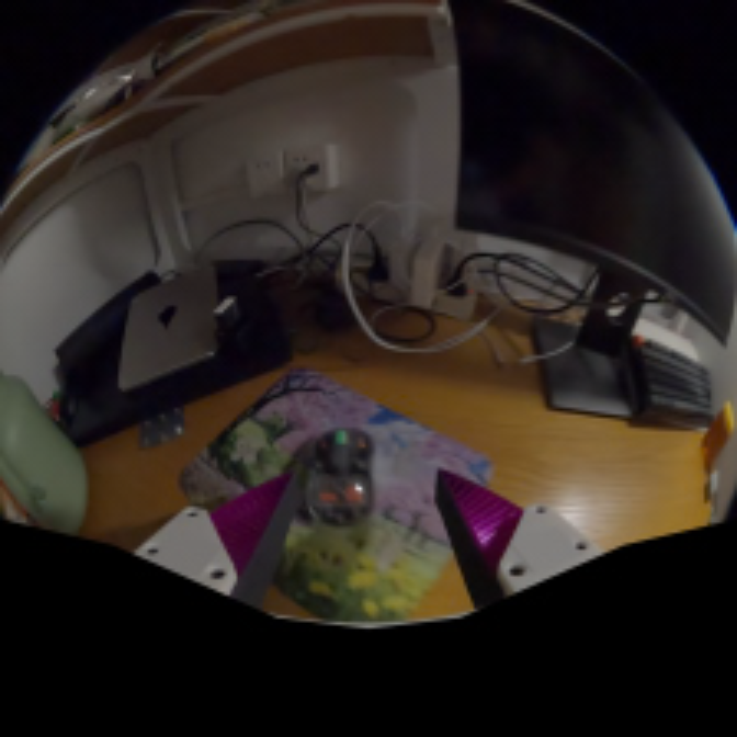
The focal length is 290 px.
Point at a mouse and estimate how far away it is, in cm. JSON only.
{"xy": [340, 488], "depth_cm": 21.5}
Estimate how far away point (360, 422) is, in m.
0.304
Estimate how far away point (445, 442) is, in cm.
28.3
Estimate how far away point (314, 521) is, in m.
0.226
